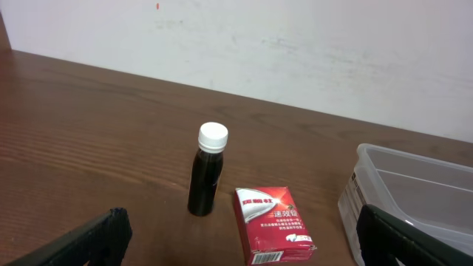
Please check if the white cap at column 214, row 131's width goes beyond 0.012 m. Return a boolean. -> true
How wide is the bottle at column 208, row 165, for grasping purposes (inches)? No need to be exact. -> approximately 1 in
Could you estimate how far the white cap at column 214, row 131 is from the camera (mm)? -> approximately 239 mm
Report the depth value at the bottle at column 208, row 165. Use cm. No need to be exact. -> approximately 25 cm
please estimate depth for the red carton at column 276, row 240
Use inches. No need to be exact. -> approximately 10 in
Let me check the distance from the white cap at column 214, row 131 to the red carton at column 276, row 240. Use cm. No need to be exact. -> approximately 13 cm
